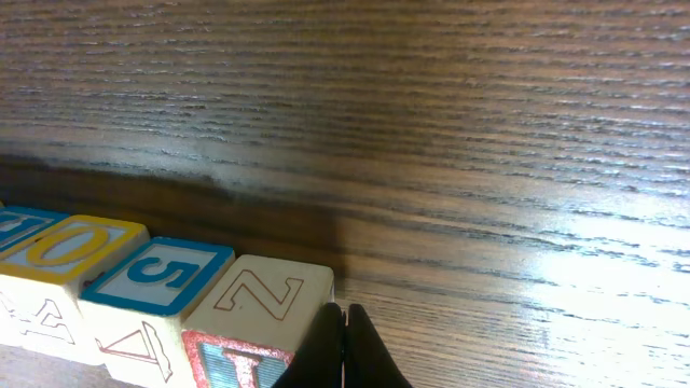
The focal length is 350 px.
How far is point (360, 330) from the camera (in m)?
0.075
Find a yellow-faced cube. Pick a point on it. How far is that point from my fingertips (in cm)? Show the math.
Where the fingertips would meet: at (341, 321), depth: about 9.5 cm
Yellow-faced cube: at (58, 259), depth: about 9.6 cm
Forward = object depth - fingertip depth = 9.6 - 9.5 = 0.1 cm
Right of the fingertips: about -7.8 cm
Down from the fingertips: about -1.6 cm
Straight-line distance = sqrt(forward^2 + right^2 + down^2) = sqrt(0.1^2 + (-7.8)^2 + (-1.6)^2) = 8.0 cm
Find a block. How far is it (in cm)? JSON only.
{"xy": [248, 323], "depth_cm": 8.4}
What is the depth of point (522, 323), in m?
0.095
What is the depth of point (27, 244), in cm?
10.2
